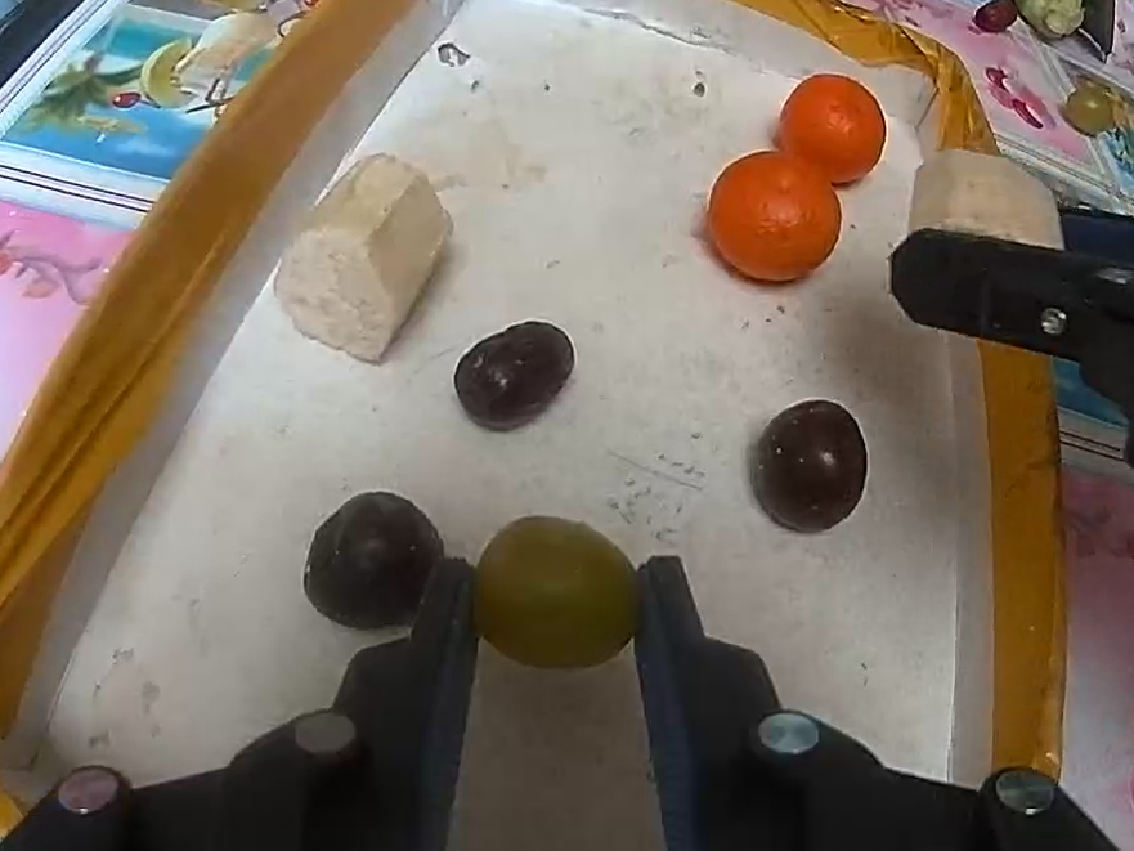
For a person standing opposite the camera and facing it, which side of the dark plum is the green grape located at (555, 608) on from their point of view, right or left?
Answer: left
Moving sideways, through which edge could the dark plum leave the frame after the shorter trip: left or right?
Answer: left
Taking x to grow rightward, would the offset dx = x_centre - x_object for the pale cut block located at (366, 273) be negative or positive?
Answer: positive
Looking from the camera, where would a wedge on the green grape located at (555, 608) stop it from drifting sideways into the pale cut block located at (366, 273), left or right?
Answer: left
